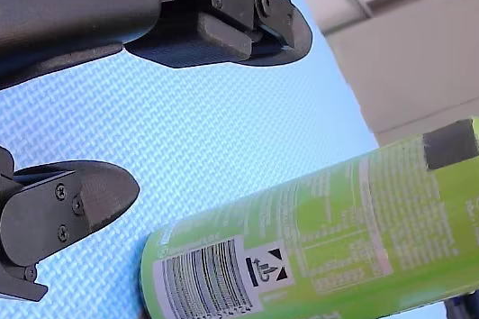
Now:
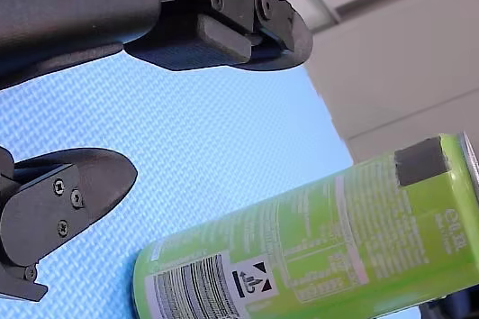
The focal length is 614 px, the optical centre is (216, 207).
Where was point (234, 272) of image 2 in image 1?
[248, 259]
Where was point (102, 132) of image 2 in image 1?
[114, 109]
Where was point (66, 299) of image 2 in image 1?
[66, 283]
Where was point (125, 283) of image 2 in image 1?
[132, 268]
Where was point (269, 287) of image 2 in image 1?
[285, 276]
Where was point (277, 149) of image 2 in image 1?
[303, 135]
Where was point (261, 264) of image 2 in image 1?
[277, 251]
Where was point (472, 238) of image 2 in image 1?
out of view
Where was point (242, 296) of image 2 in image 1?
[256, 284]
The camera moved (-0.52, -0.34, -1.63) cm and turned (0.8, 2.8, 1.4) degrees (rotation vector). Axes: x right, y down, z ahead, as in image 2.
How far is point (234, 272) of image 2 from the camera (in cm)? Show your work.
Same point in image 1: (248, 259)
Lens distortion: small
Without the rotation = (248, 259) rotated by (-0.8, -2.8, -1.4) degrees = (219, 267)
Disparity in x = 219 - 234 = -15 px
Pixels from centre = 219 - 216 = 3 px
Depth = (focal length * move right - pixels from centre * move ahead) / disparity = (614 * (-0.52) - 3 * (-1.63)) / (-15) = (-319.28 - (-4.89)) / (-15) = -314.39 / (-15) = 21.0 cm
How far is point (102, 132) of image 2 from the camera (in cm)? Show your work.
Same point in image 1: (114, 109)
Lens distortion: small
Without the rotation = (114, 109) rotated by (-0.8, -2.8, -1.4) degrees = (81, 120)
Disparity in x = 81 - 102 = -21 px
Pixels from centre = 81 - 216 = -135 px
Depth = (focal length * move right - pixels from centre * move ahead) / disparity = (614 * (-0.52) - (-135) * (-1.63)) / (-21) = (-319.28 - 220.05) / (-21) = -539.33 / (-21) = 25.7 cm
